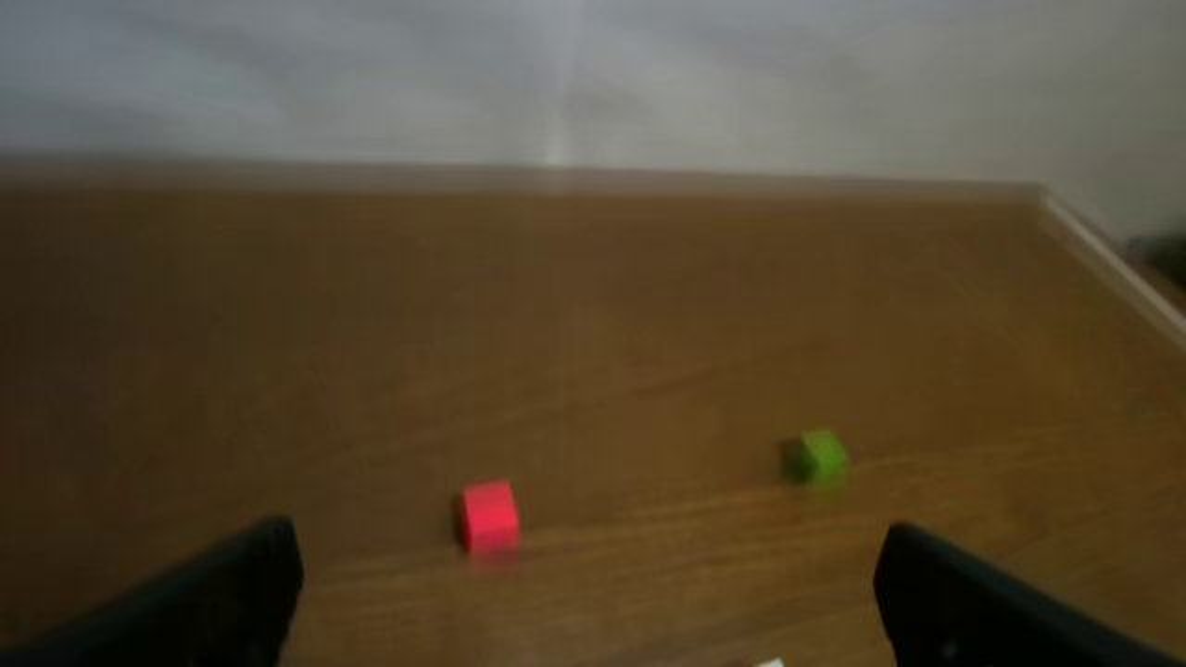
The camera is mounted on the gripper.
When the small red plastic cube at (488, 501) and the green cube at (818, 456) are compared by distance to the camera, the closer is the small red plastic cube.
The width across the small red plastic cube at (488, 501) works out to 2.9 centimetres.
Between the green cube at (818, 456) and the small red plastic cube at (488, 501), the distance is 22.5 centimetres.
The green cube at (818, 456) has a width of 4.2 centimetres.
